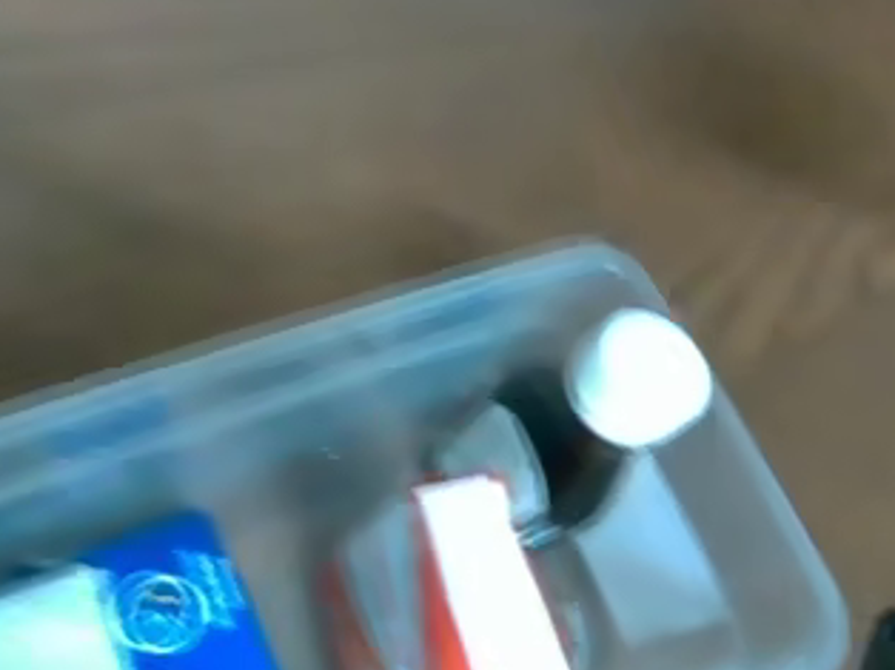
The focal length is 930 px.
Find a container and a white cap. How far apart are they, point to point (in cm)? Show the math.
Container: at (272, 429), depth ≈ 28.4 cm
White cap: at (639, 374), depth ≈ 23.4 cm
Difference in the image plane ≈ 10.1 cm
Depth difference = 28.4 − 23.4 = 5.0 cm
Total distance = √(difference in the image plane² + depth difference²) = √(10.1² + 5.0²) = 11.3 cm
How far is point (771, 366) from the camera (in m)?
0.404
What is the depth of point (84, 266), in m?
0.322
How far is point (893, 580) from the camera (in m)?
0.374
